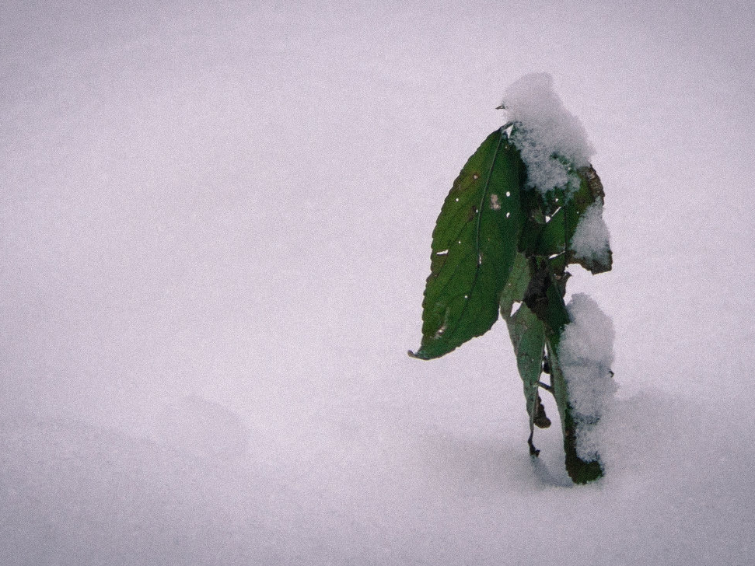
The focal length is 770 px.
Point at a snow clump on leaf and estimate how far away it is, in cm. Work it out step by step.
Location: (545, 132)
Endpoints: (522, 76), (572, 188)
Apparent span = √((572 − 522)² + (188 − 76)²) = 123 px
Real span ≈ 4.1 cm
Depth = focal length × real span / apparent span = 770 × 4.1 / 123 = 25.7 cm
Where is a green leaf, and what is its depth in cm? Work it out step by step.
Location: (471, 248)
Endpoints: (440, 356), (503, 128)
Apparent span = √((503 − 440)² + (356 − 128)²) = 237 px
Real span ≈ 7.9 cm
Depth = focal length × real span / apparent span = 770 × 7.9 / 237 = 25.7 cm
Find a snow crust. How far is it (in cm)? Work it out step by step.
Location: (588, 367)
Endpoints: (586, 295), (590, 459)
Apparent span = √((590 − 586)² + (459 − 295)²) = 164 px
Real span ≈ 5.8 cm
Depth = focal length × real span / apparent span = 770 × 5.8 / 164 = 27.2 cm
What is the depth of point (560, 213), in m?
0.258
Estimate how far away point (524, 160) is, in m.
0.262
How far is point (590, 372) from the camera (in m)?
0.272
